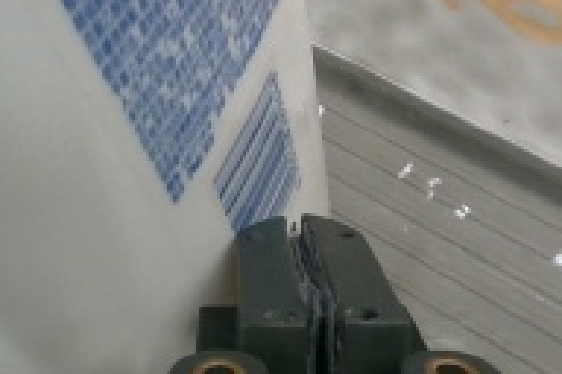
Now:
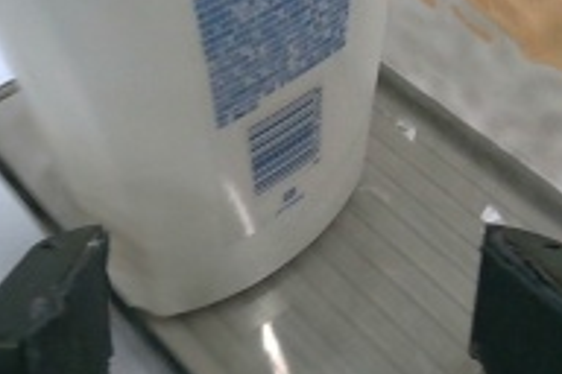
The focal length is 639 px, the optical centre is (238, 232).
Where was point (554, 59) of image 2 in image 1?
out of view
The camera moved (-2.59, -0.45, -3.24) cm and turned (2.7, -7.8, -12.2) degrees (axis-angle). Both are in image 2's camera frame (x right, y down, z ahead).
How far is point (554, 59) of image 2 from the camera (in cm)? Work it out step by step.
Same point in image 1: out of view, so can't triangulate
Depth by eye ≈ 19.5 cm
